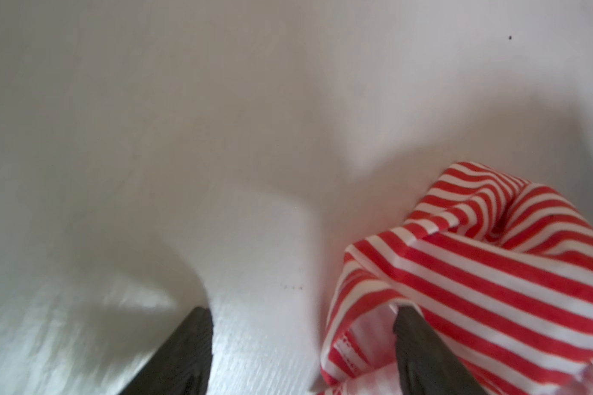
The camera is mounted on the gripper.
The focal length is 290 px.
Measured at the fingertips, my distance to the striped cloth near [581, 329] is 0.091 m.
